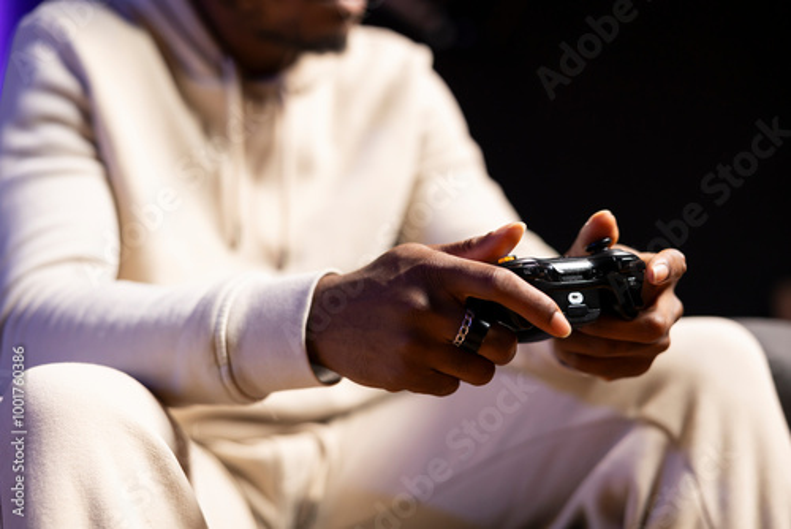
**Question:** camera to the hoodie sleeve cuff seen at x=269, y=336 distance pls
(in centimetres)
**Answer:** about 89.8 cm

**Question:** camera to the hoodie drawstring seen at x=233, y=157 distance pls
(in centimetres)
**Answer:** about 123.2 cm

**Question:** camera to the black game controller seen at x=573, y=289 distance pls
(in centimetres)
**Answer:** about 89.3 cm

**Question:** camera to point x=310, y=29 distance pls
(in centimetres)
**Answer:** about 124.9 cm

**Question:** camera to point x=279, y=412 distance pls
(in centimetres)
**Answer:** about 112.1 cm

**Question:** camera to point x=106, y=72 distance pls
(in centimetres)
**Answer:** about 116.6 cm

